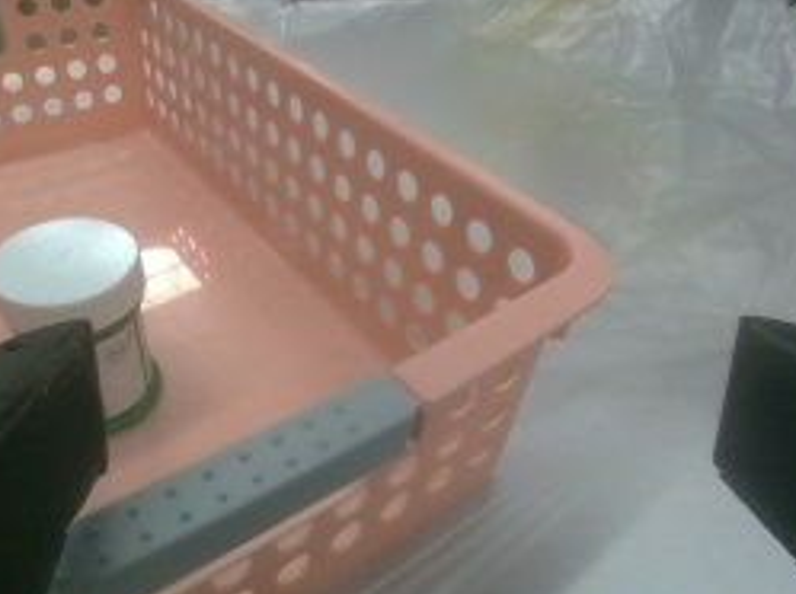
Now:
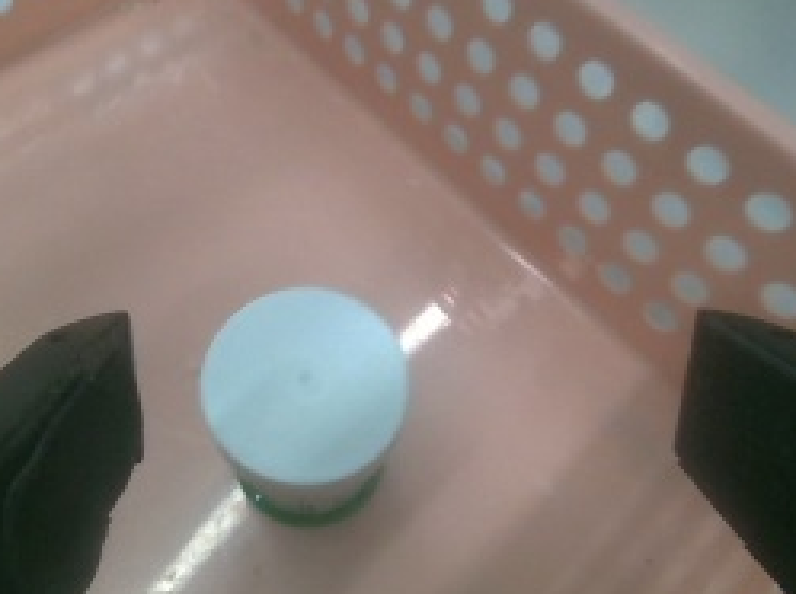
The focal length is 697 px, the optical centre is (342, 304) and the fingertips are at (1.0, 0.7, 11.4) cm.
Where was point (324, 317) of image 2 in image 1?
[93, 231]
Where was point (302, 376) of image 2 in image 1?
[62, 253]
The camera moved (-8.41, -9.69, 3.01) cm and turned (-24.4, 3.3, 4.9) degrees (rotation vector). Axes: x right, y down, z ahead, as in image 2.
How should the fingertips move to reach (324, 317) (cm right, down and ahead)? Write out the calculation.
Same point in image 1: (93, 231)
Lens distortion: small
Corrected for the turn = (93, 231) rotated by (24.4, -3.3, -4.9) degrees = (-15, -81)
Disparity in y = -81 - 317 = -398 px
Pixels from centre = -81 - 304 = -385 px
Depth = (focal length * move down - pixels from centre * move ahead) / disparity = (697 * (-9.69) - (-385) * 3.01) / (-398) = (-6753.93 - (-1158.85)) / (-398) = -5595.08 / (-398) = 14.1 cm
Right of the camera = (x - centre x) * depth / focal length = (324 - 342) * 14.1 / 697 = -0.4 cm
Down from the camera = (y - centre y) * depth / focal length = (317 - 304) * 14.1 / 697 = 0.3 cm
From the fingertips = (right, down, depth) - fingertips = (-0.4, 0.3, 14.1) - (1.0, 0.7, 11.4) = (-1.4, -0.4, 2.7) cm
Is that point where the fingertips would close? no
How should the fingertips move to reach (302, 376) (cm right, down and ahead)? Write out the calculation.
Same point in image 1: (62, 253)
Lens distortion: small
Corrected for the turn = (62, 253) rotated by (24.4, -3.3, -4.9) degrees = (-44, -50)
Disparity in y = -50 - 376 = -426 px
Pixels from centre = -50 - 304 = -354 px
Depth = (focal length * move down - pixels from centre * move ahead) / disparity = (697 * (-9.69) - (-354) * 3.01) / (-426) = (-6753.93 - (-1065.54)) / (-426) = -5688.39 / (-426) = 13.4 cm
Right of the camera = (x - centre x) * depth / focal length = (302 - 342) * 13.4 / 697 = -0.8 cm
Down from the camera = (y - centre y) * depth / focal length = (376 - 304) * 13.4 / 697 = 1.4 cm
From the fingertips = (right, down, depth) - fingertips = (-0.8, 1.4, 13.4) - (1.0, 0.7, 11.4) = (-1.8, 0.7, 2.0) cm
Is that point where the fingertips would close? no
